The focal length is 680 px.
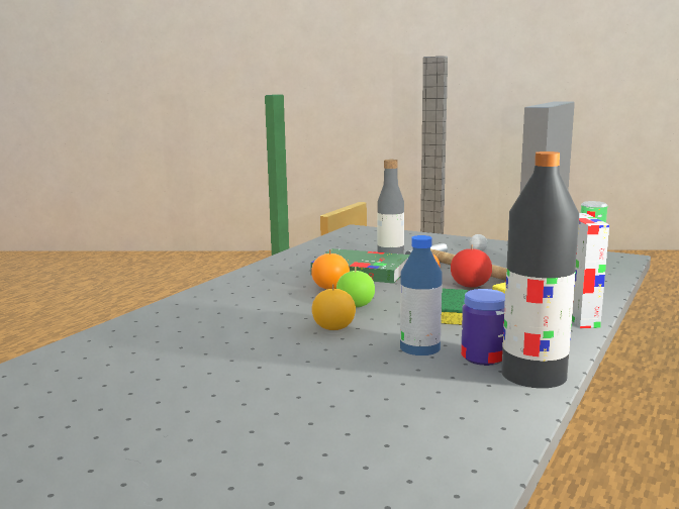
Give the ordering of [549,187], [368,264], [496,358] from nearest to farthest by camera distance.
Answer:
[549,187] → [496,358] → [368,264]

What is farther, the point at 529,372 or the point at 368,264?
the point at 368,264

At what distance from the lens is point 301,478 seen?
2.369 feet

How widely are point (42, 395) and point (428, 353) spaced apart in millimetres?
557

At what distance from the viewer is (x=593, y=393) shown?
8.498 feet

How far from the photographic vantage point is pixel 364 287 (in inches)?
47.92

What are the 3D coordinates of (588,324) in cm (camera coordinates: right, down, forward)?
(41.0, 11.6, 113.2)

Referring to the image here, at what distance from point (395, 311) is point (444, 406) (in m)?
0.36

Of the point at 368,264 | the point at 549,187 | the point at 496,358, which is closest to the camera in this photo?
the point at 549,187

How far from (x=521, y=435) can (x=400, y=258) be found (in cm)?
70.3

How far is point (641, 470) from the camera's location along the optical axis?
209.5cm

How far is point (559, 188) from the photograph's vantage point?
0.88m

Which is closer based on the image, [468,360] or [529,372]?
[529,372]

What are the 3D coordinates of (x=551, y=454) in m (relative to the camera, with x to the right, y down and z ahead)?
(0.249, 0.236, 0.807)

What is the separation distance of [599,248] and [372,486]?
1.973 ft

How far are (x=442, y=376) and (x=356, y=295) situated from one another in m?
0.29

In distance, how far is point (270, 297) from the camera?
51.70 inches

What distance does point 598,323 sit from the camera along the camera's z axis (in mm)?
1132

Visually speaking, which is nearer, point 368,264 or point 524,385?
point 524,385

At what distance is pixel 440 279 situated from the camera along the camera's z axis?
3.334 ft

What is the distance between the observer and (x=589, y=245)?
3.599 feet

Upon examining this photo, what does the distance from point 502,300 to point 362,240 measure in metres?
0.80

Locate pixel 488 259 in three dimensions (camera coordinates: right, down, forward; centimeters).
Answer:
(29.1, 0.9, 133.5)
